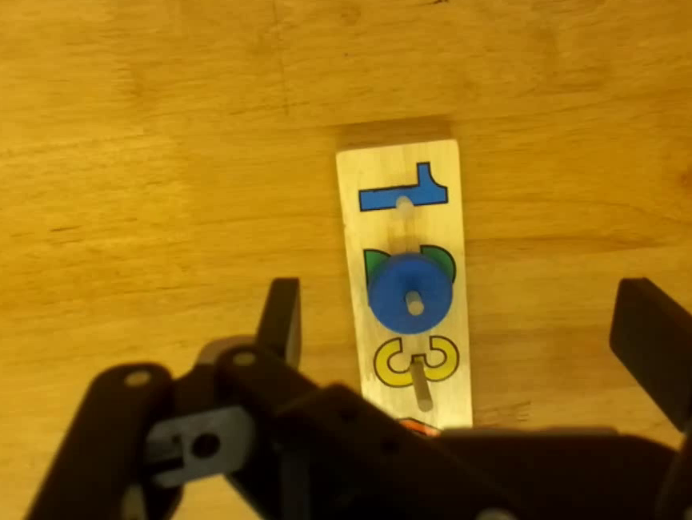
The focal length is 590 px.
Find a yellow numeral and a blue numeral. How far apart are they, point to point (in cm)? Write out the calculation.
Yellow numeral: at (382, 360), depth: about 27.5 cm
Blue numeral: at (429, 191), depth: about 25.0 cm
Difference across the image: about 7.9 cm
Depth difference = 27.5 - 25.0 = 2.5 cm
Total distance = sqrt(difference across the image^2 + depth difference^2) = sqrt(7.9^2 + 2.5^2) = 8.3 cm
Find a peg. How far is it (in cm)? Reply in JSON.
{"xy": [414, 302], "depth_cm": 24.5}
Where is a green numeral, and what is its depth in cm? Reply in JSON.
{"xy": [445, 261], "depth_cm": 26.0}
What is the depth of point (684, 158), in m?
0.258
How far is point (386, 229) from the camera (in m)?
0.256
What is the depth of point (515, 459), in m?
0.089
